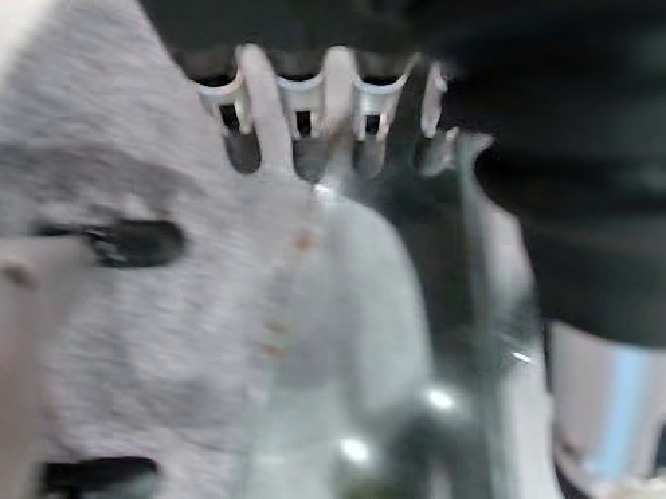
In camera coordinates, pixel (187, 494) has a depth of 66.4 cm.
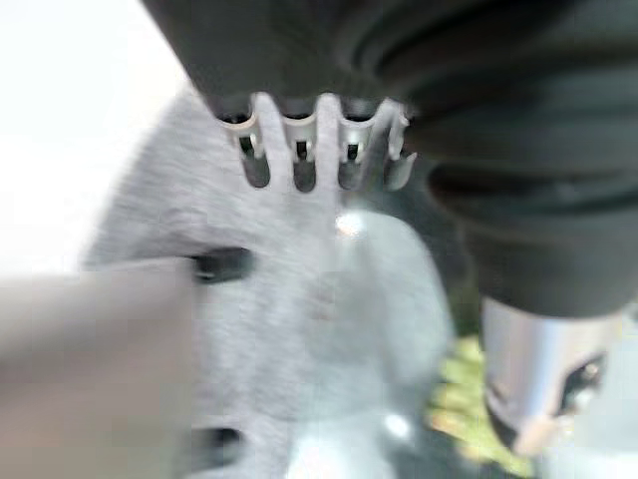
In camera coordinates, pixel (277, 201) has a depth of 66.1 cm.
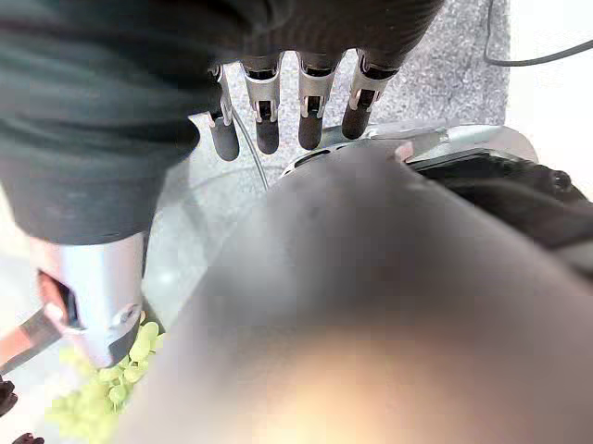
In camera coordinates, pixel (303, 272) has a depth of 9.1 cm.
